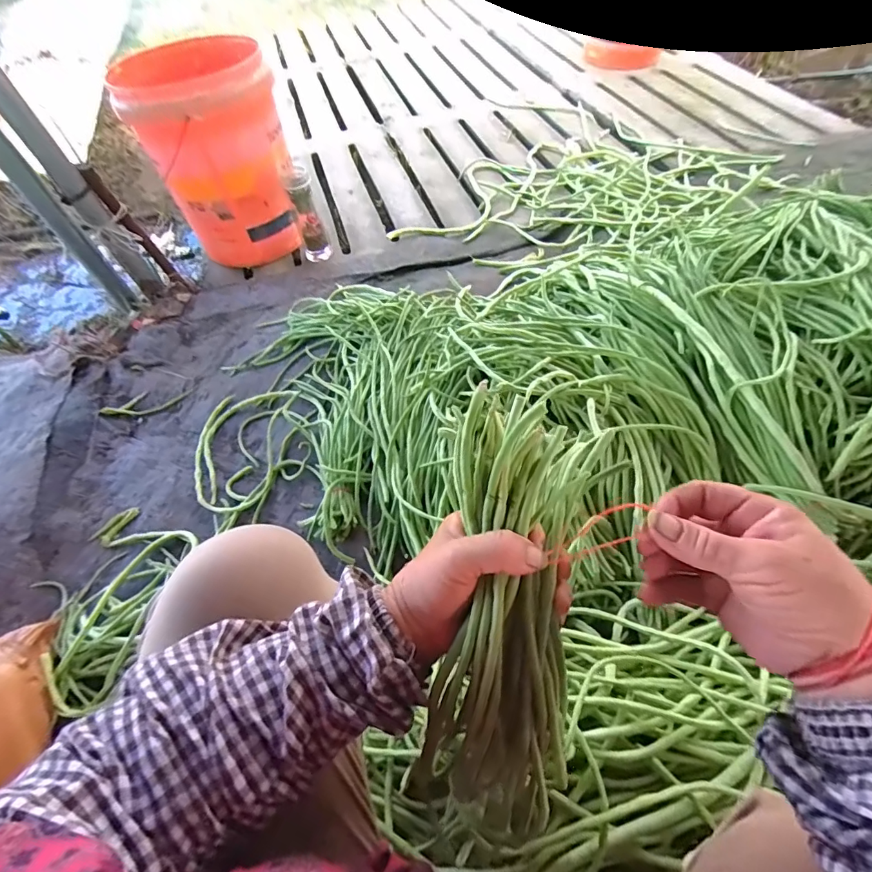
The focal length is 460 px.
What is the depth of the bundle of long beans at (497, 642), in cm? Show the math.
Endpoints: (543, 401), (485, 836)
True span ≈ 27.8 cm
Span in pixels = √((543 − 485)² + (836 − 401)²) = 439 px
Distance from the camera = focal length × true span ÷ span in pixels = 460 × 27.8 ÷ 439 = 29.1 cm
